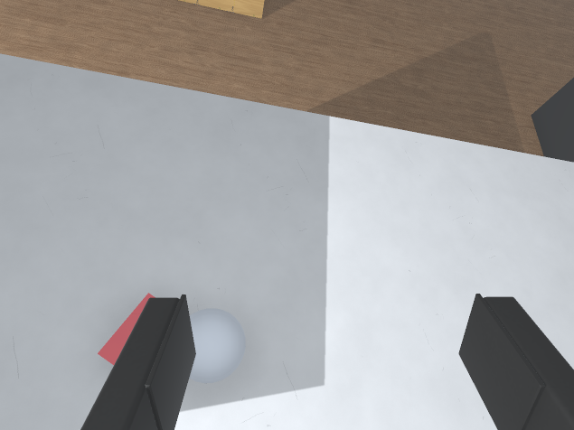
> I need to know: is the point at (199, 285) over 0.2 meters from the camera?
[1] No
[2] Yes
2
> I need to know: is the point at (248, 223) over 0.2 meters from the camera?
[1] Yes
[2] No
1
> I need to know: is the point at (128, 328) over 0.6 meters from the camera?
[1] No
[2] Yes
1
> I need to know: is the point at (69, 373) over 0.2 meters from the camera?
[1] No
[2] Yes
2
